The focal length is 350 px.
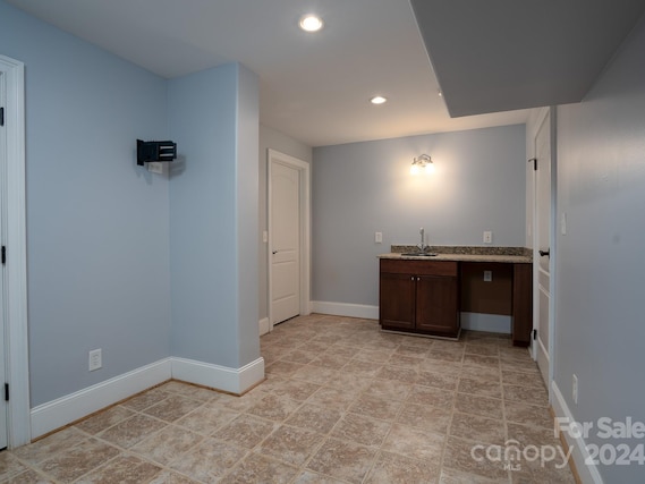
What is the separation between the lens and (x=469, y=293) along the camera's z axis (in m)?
4.30

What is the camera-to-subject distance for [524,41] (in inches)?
45.8

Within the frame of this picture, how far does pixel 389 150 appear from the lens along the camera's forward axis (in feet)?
15.4

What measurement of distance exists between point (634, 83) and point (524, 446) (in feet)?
5.94

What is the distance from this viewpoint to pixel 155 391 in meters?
2.58

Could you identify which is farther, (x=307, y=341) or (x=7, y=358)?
(x=307, y=341)

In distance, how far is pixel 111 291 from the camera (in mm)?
2367

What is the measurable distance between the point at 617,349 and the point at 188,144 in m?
2.77

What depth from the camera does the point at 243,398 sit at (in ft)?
8.19

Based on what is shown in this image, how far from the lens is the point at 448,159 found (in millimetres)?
4389

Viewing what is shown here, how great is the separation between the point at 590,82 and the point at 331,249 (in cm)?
374

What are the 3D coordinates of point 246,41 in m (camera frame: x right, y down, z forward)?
(-0.49, -1.30, 2.25)

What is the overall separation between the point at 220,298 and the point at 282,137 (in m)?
2.49

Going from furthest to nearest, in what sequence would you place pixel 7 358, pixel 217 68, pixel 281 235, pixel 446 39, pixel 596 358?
pixel 281 235 → pixel 217 68 → pixel 7 358 → pixel 596 358 → pixel 446 39

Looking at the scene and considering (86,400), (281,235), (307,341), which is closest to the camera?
(86,400)

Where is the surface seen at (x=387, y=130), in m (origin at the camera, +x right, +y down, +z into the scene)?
(0.78, -1.36, 4.33)

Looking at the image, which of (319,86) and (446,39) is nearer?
(446,39)

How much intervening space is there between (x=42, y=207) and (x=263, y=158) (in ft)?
7.91

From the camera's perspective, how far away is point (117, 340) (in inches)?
94.8

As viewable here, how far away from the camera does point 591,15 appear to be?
3.41ft

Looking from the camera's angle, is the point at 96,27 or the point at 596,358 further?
the point at 96,27

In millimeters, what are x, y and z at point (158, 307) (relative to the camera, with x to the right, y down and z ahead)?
(-1301, 519, 2719)

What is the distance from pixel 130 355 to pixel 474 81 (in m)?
2.72
